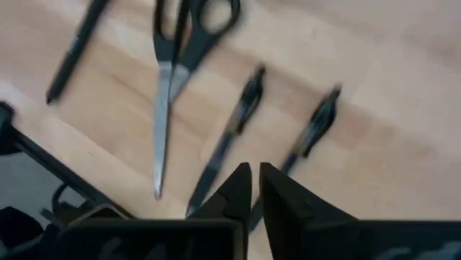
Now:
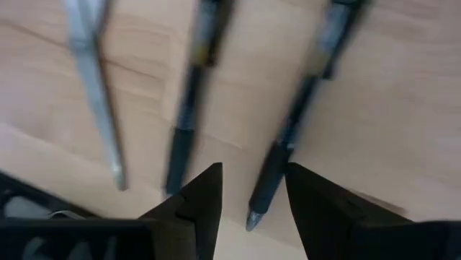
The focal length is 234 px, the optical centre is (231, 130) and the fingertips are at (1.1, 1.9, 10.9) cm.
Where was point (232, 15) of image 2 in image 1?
[257, 109]
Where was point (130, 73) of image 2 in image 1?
[185, 125]
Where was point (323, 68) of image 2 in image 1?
[303, 151]
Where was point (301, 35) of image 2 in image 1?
[294, 130]
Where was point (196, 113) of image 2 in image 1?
[222, 159]
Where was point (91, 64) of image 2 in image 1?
[162, 115]
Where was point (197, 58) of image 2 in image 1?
[231, 128]
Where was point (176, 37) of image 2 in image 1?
[222, 113]
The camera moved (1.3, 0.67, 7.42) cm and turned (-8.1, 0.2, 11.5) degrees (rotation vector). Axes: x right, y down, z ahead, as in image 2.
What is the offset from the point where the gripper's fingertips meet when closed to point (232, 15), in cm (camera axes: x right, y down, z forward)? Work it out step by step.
In image 1: (257, 109)
Lens distortion: small
With the camera's turn undone = (257, 109) rotated by (8.1, -0.2, -11.5) degrees = (249, 70)
Disparity in y = 70 - 15 = 55 px
Pixels from centre = 70 - 130 = -60 px
Depth = (focal length · move down - pixels from centre · move ahead) / disparity = (234 · 0.67 - (-60) · 7.42) / 55 = (156.78 - (-445.2)) / 55 = 601.98 / 55 = 10.9 cm
Right of the camera = (x - centre x) · depth / focal length = (232 - 231) · 10.9 / 234 = 0.0 cm
Down from the camera = (y - centre y) · depth / focal length = (15 - 130) · 10.9 / 234 = -5.4 cm
From the fingertips = (right, down, depth) - fingertips = (0.0, -5.4, 10.9) - (1.1, 1.9, 10.9) = (-1.1, -7.3, 0.0) cm
Would the fingertips close on that exact spot? no
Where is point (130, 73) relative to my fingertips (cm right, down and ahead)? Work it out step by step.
In image 1: (185, 125)
Lens distortion: small
With the camera's turn undone = (185, 125) rotated by (8.1, -0.2, -11.5) degrees = (180, 101)
Disparity in x = 180 - 130 = 50 px
Pixels from centre = 180 - 231 = -51 px
Depth = (focal length · move right - pixels from centre · move ahead) / disparity = (234 · 1.3 - (-51) · 7.42) / 50 = (304.2 - (-378.42)) / 50 = 682.62 / 50 = 13.7 cm
Right of the camera = (x - centre x) · depth / focal length = (130 - 231) · 13.7 / 234 = -5.9 cm
Down from the camera = (y - centre y) · depth / focal length = (73 - 130) · 13.7 / 234 = -3.3 cm
From the fingertips = (right, down, depth) - fingertips = (-5.9, -3.3, 13.7) - (1.1, 1.9, 10.9) = (-7.0, -5.2, 2.8) cm
Would the fingertips close on that exact spot? no
